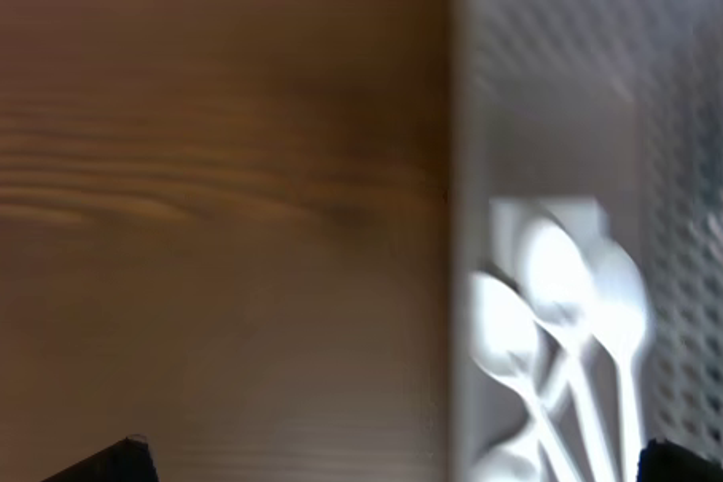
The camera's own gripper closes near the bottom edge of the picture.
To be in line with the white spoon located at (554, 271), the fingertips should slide 93 millimeters to the right.
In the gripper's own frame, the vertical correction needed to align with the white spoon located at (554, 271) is 48 millimeters down.
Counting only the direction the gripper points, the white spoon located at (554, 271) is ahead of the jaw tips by 196 millimeters.
